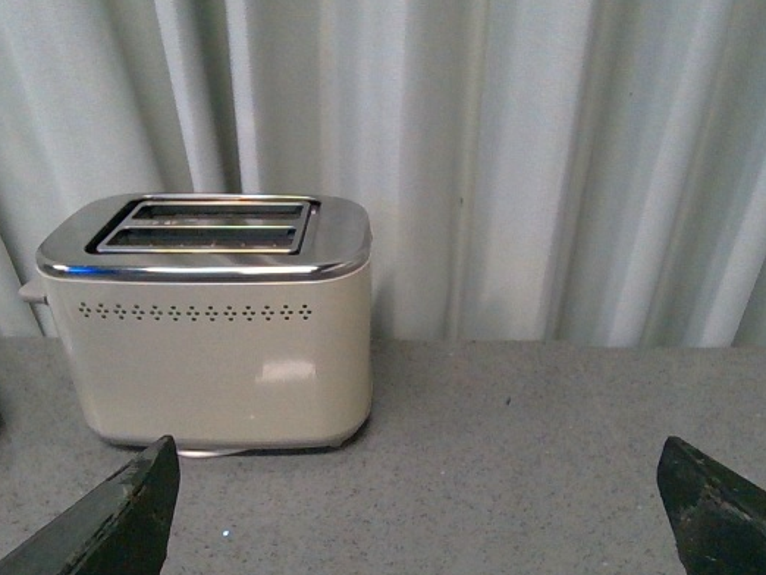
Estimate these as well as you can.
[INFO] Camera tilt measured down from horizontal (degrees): 27
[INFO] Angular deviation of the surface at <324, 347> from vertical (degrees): 3
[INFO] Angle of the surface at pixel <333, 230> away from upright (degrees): 88
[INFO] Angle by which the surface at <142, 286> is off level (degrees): 90
